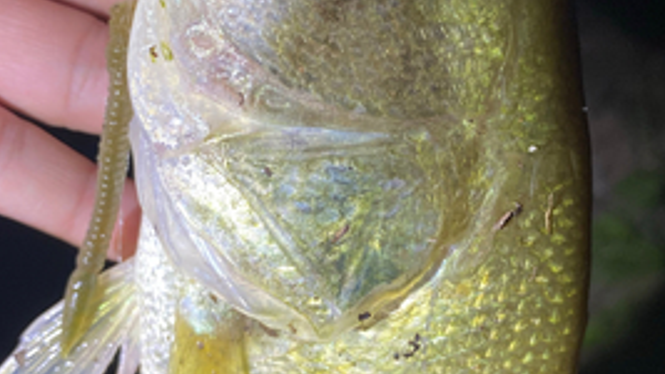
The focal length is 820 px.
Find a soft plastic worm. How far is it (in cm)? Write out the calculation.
Pixel: (105, 185)
Edges: (66, 355), (133, 1)
Apparent span = sqrt((133 - 66)^2 + (355 - 1)^2) = 360 px
Real span: about 8.5 cm
Distance = focal length * real span / apparent span = 820 * 8.5 / 360 = 19.4 cm
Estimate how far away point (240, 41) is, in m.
0.15
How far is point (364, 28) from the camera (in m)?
0.15
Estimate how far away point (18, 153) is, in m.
0.25
